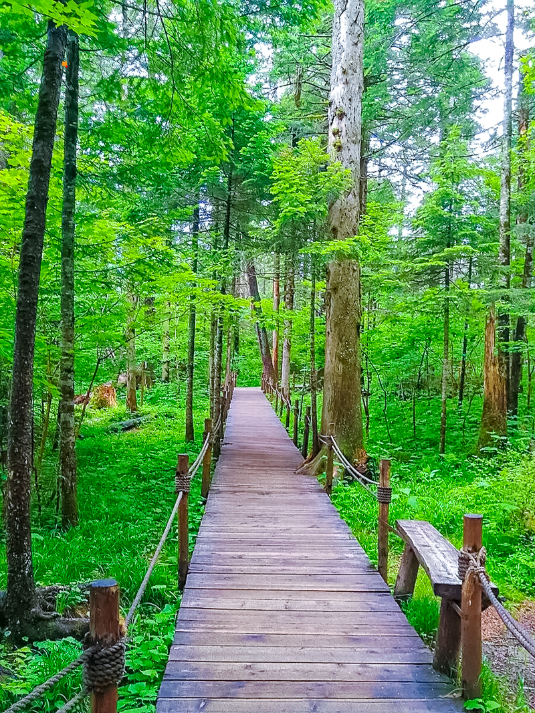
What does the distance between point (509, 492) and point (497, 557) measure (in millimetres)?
1915

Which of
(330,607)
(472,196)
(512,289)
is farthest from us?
(472,196)

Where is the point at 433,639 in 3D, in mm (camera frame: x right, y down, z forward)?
(1336, 2276, 3859)

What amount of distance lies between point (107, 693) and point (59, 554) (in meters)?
4.62

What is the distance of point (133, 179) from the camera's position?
8227 mm

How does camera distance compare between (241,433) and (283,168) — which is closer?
(283,168)

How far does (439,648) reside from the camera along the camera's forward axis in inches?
127

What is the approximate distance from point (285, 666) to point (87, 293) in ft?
26.1

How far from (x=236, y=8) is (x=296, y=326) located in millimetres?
13879

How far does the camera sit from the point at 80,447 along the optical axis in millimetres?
12680

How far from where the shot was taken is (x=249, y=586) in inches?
175

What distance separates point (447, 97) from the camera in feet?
43.5

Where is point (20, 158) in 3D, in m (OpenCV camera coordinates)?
(-3.53, -2.82, 6.85)

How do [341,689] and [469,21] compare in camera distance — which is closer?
[341,689]

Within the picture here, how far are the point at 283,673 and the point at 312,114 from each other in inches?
582

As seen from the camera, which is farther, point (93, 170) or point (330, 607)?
point (93, 170)

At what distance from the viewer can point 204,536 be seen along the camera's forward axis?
5.77 meters

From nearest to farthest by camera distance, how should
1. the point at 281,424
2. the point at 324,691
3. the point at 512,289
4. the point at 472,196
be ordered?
the point at 324,691
the point at 512,289
the point at 472,196
the point at 281,424

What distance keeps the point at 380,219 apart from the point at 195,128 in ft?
20.2

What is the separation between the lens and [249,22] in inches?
298

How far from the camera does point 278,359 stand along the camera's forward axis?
2694cm

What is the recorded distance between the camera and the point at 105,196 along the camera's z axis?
941 cm

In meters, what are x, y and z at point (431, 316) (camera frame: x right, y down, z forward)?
(4.60, -1.13, 13.45)
